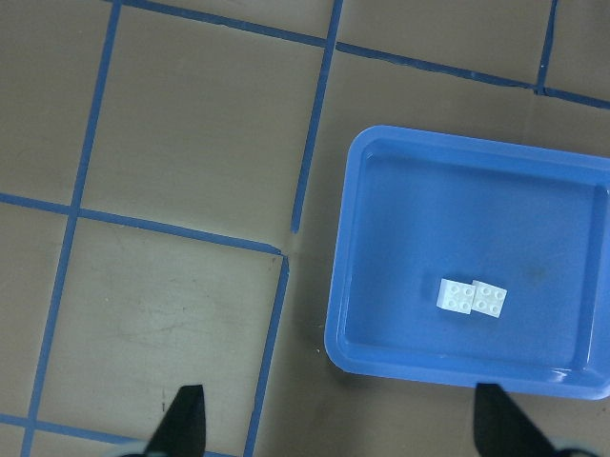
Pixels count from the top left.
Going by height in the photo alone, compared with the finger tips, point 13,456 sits lower.
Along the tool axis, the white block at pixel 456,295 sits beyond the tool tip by 31.9 cm.
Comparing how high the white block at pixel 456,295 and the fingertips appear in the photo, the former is higher.
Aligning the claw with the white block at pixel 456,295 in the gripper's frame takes 14.7 cm right and 5.0 cm down.
